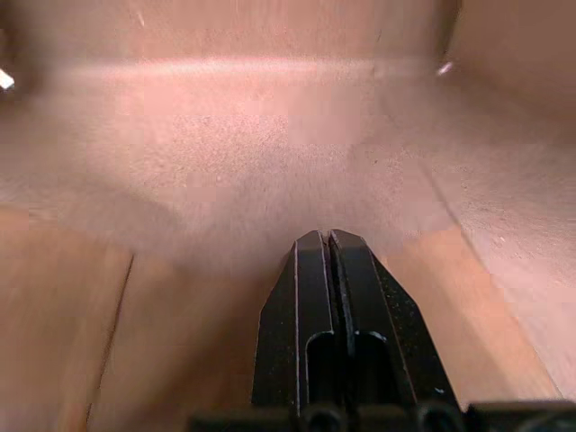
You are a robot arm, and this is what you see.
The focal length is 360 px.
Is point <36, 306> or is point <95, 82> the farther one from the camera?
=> point <95, 82>
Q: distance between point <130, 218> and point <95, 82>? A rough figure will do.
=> about 89mm
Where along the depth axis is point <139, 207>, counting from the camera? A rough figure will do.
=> about 112mm
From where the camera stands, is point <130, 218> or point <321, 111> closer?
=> point <130, 218>
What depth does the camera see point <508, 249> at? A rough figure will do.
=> about 105mm
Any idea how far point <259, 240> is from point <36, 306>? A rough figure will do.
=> about 60mm
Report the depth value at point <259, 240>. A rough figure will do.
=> about 107mm
